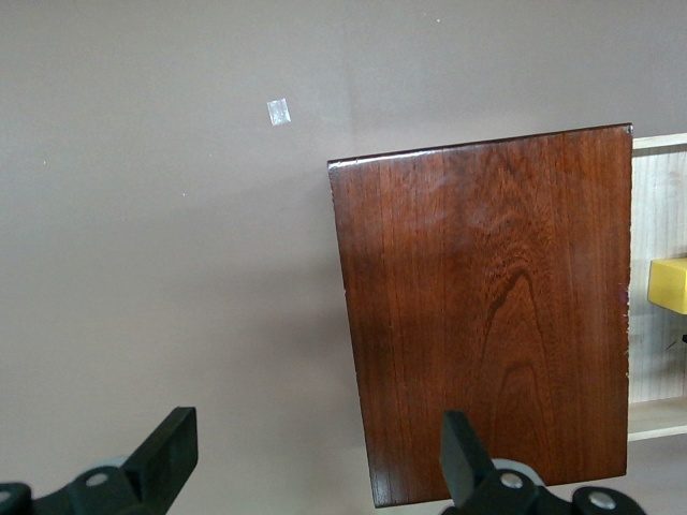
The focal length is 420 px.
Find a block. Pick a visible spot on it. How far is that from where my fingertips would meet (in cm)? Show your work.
Where the fingertips would meet: at (320, 419), depth ≈ 16.4 cm
Block: at (667, 287), depth ≈ 44.9 cm
Forward = object depth − fingertip depth = 44.9 − 16.4 = 28.5 cm
Right of the fingertips ≈ 35.9 cm
Down from the fingertips ≈ -3.5 cm
Total distance = √(forward² + right² + down²) = √(28.5² + 35.9² + (-3.5)²) = 46.0 cm
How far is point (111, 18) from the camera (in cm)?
50.6
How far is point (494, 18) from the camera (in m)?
0.516
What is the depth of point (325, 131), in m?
0.540
